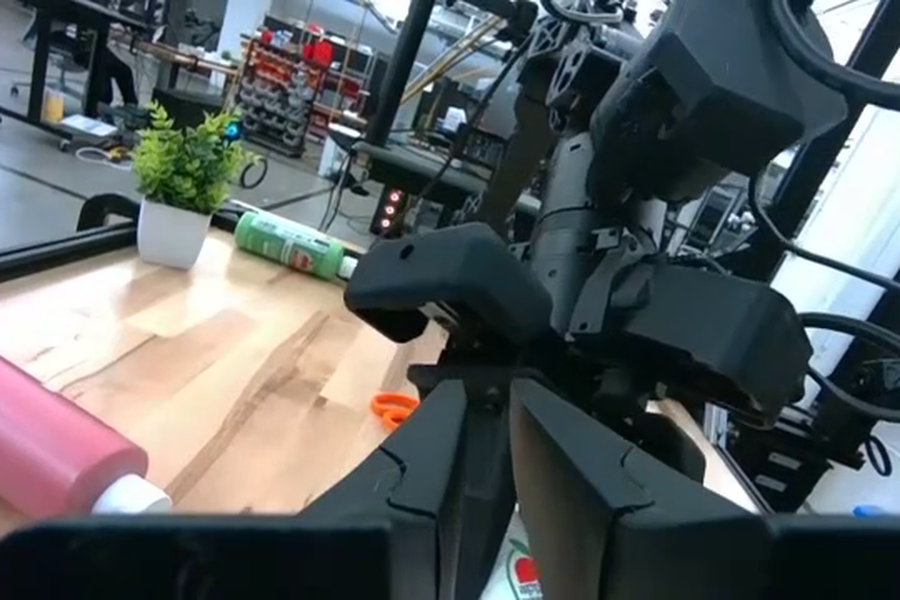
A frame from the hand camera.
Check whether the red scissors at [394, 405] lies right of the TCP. No
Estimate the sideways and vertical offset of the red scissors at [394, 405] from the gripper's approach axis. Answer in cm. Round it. Left 5 cm, down 19 cm
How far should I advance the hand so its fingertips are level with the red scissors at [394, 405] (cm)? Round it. 32 cm
